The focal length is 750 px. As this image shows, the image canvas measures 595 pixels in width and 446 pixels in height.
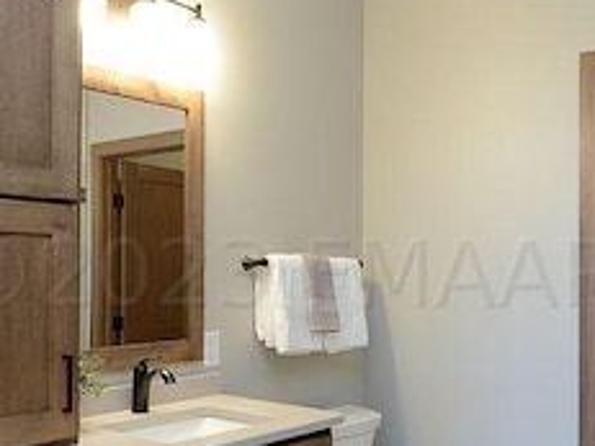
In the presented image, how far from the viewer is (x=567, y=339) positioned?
2684 mm

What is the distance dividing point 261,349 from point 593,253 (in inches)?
48.4

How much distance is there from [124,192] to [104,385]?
59 centimetres

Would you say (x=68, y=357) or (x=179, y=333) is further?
(x=179, y=333)

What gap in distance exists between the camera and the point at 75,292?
185 centimetres

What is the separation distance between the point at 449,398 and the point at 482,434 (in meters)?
0.19

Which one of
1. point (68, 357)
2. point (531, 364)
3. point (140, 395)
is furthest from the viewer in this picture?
point (531, 364)

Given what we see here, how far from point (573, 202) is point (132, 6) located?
1.65m

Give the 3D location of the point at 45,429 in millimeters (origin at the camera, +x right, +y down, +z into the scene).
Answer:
(-602, 494, 1754)

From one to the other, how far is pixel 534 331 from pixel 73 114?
181 centimetres

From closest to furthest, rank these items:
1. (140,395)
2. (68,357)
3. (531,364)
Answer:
(68,357)
(140,395)
(531,364)

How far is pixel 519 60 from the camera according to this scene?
2887 millimetres

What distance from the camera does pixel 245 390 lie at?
106 inches

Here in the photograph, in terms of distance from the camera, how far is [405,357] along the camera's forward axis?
10.2 feet

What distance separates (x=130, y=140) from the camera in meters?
2.36

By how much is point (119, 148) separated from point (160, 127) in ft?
0.61

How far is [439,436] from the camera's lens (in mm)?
2986

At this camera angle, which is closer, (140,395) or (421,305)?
(140,395)

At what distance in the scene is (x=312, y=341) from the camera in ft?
8.91

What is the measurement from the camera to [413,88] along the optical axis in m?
3.17

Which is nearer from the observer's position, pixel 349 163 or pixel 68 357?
pixel 68 357

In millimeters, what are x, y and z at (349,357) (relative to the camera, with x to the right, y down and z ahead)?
(216, 573, 3146)

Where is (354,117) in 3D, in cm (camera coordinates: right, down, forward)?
(24, -44, 327)
